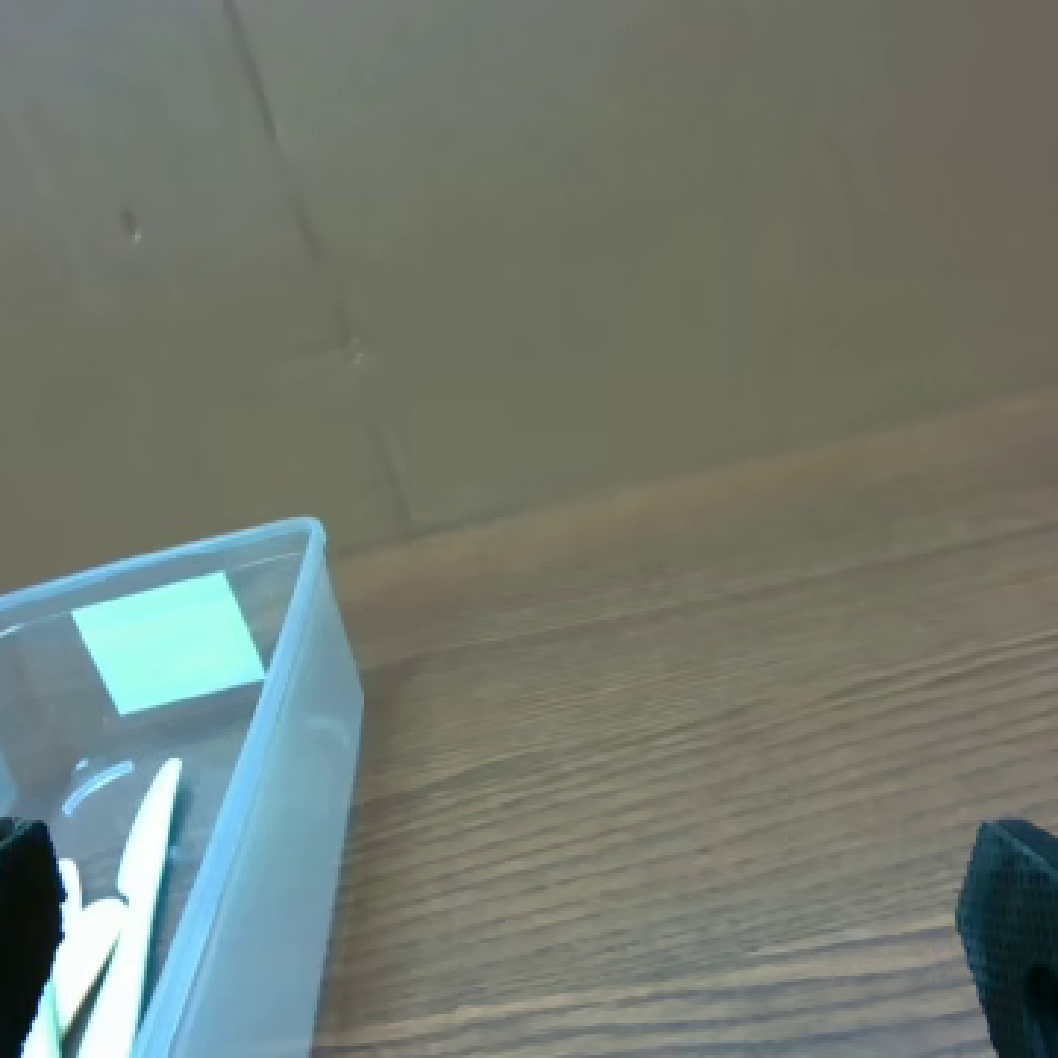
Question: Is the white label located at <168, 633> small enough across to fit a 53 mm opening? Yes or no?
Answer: No.

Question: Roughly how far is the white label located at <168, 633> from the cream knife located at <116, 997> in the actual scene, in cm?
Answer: 17.5 cm.

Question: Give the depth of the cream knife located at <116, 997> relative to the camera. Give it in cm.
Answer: 34.5 cm.

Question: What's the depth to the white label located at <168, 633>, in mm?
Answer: 472 mm.

